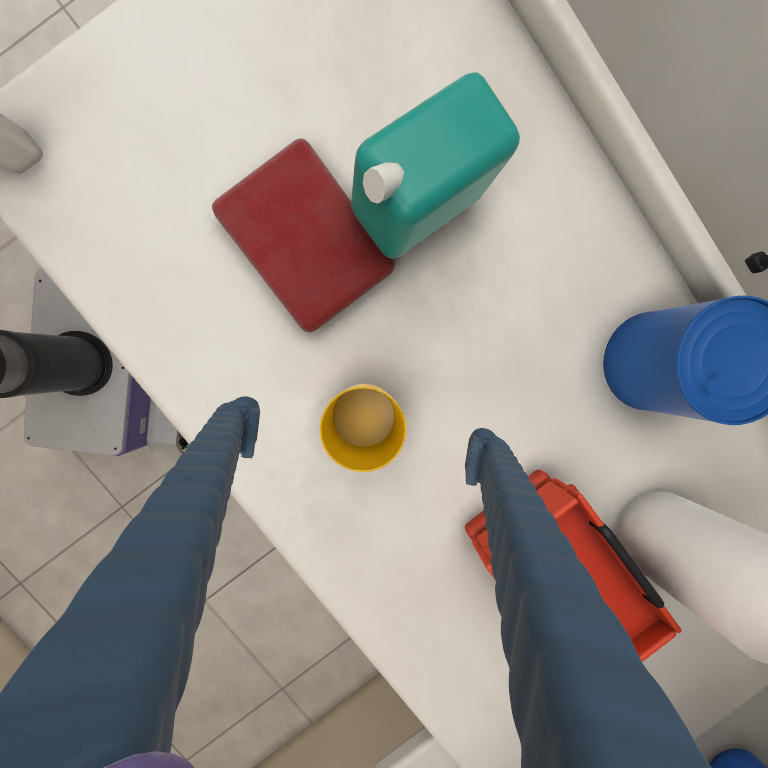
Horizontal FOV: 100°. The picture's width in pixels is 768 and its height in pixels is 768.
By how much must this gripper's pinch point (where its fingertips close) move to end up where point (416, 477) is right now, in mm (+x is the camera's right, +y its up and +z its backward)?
(64, -82, -153)

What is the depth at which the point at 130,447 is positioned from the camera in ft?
3.380

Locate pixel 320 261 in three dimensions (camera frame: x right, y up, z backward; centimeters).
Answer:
(-7.9, 15.3, -39.7)

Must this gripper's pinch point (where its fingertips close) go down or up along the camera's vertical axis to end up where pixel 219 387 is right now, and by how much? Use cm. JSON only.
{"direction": "up", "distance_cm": 4.5}

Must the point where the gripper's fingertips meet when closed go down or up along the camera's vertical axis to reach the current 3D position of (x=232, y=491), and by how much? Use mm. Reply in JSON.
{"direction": "down", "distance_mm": 99}

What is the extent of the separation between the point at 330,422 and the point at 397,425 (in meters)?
0.087

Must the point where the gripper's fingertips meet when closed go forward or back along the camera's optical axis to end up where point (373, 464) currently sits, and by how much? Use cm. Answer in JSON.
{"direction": "forward", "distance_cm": 7.1}

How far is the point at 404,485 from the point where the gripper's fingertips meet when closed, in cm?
18.5

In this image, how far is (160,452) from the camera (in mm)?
1238

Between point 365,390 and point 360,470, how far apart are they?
4.67 inches

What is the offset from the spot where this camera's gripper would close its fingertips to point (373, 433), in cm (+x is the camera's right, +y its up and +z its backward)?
(0.3, -1.8, -14.2)

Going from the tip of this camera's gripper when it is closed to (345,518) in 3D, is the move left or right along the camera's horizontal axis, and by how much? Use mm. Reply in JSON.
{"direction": "left", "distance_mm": 37}

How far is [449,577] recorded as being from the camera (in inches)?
18.28

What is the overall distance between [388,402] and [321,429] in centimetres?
11.8

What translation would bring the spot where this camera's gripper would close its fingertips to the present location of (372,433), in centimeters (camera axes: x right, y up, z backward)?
(0.2, -1.8, -14.2)

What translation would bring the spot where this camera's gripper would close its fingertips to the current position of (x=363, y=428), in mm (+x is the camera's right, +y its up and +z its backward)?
(-10, -11, -140)

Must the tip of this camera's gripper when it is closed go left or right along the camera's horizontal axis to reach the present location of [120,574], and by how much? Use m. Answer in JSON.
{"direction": "left", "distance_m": 0.040}

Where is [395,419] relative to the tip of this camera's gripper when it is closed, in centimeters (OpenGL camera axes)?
(3.4, 0.1, -13.8)

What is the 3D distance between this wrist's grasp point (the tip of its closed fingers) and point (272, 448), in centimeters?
19.8

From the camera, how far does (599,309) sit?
0.447 metres
